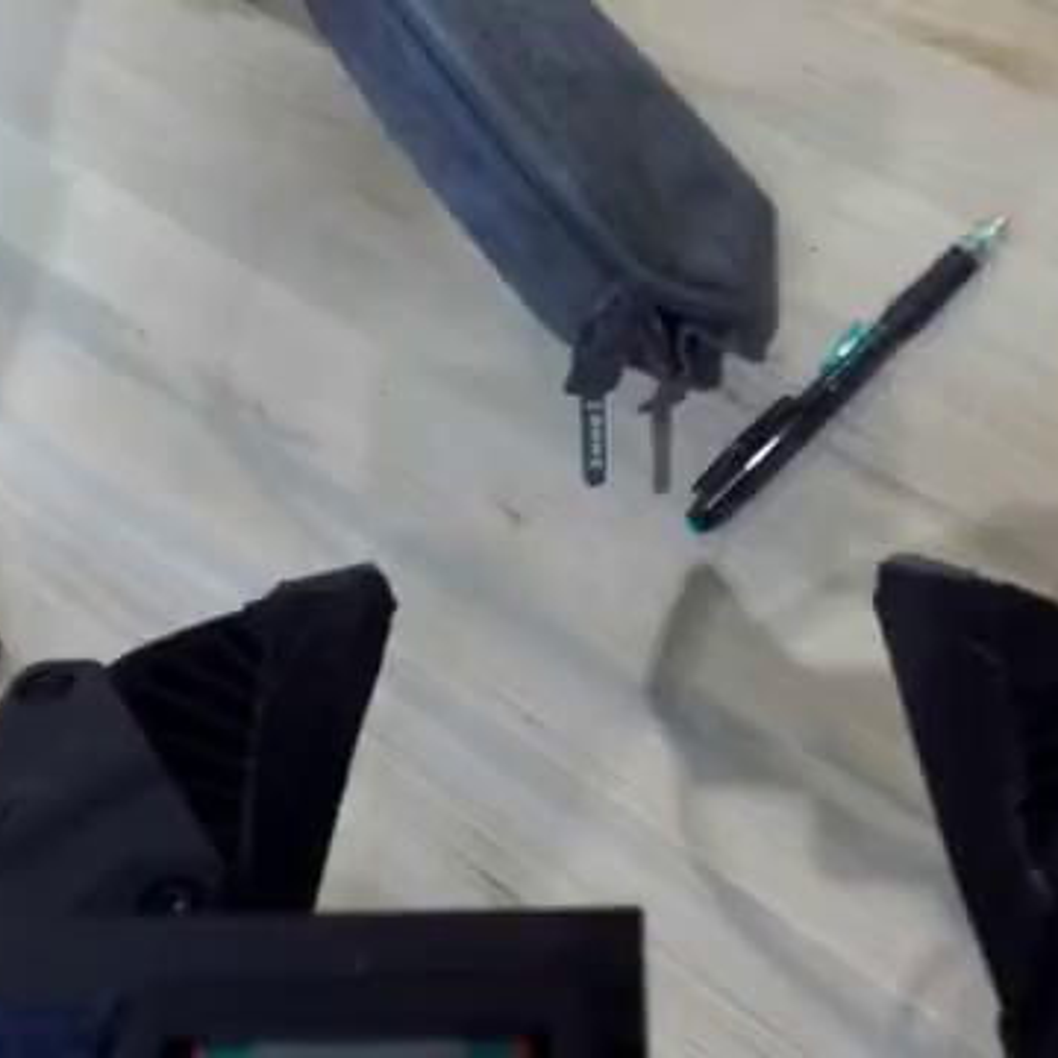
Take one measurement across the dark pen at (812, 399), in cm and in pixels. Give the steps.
True size ≈ 14.0 cm
Edges: (689, 523), (990, 221)
Size in pixels = sqrt((990 - 689)^2 + (523 - 221)^2) = 426 px
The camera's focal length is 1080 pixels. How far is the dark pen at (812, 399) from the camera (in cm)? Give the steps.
Distance from the camera = focal length * true size / size in pixels = 1080 * 14.0 / 426 = 35.5 cm
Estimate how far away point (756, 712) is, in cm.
37.6
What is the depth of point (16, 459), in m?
0.467
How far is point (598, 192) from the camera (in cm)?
29.9
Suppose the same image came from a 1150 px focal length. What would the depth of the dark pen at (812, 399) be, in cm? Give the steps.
Distance from the camera = focal length * true size / size in pixels = 1150 * 14.0 / 426 = 37.8 cm
